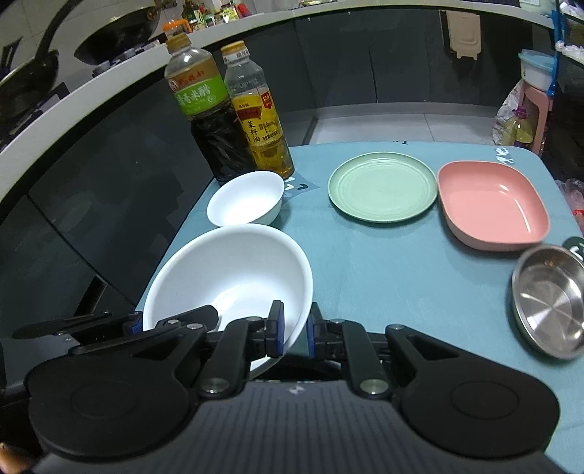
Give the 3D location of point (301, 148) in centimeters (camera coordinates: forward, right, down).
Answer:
(46.4, 1.3, -16.5)

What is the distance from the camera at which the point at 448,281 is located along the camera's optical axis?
9.27 inches

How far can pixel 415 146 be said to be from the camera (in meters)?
0.39

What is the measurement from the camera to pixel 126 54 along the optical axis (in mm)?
453

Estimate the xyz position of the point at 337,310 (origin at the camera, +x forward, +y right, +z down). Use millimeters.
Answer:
(251, 41, 66)

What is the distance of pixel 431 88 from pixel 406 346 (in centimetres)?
171.9

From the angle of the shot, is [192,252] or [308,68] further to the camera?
[308,68]

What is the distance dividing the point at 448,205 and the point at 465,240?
6.7 centimetres

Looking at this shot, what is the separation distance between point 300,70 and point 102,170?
4.241 feet

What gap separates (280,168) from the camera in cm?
40.1

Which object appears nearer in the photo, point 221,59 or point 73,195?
point 73,195

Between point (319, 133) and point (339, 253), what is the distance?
1.44 meters

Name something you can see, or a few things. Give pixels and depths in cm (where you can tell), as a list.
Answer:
- large white bowl (226,270): 18.6 cm
- small white bowl (245,199): 37.5 cm
- dark vinegar bottle (208,117): 34.9 cm
- green plate (382,187): 34.4 cm
- steel bowl (549,301)
- yellow oil bottle (257,113): 33.0 cm

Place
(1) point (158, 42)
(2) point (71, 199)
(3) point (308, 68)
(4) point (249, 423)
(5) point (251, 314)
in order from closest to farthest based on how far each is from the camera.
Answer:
1. (4) point (249, 423)
2. (5) point (251, 314)
3. (2) point (71, 199)
4. (1) point (158, 42)
5. (3) point (308, 68)

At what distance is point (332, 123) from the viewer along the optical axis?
1.61 meters

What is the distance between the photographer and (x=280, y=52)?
1023mm

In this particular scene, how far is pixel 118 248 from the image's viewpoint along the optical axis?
40.6 centimetres

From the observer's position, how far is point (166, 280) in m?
0.17
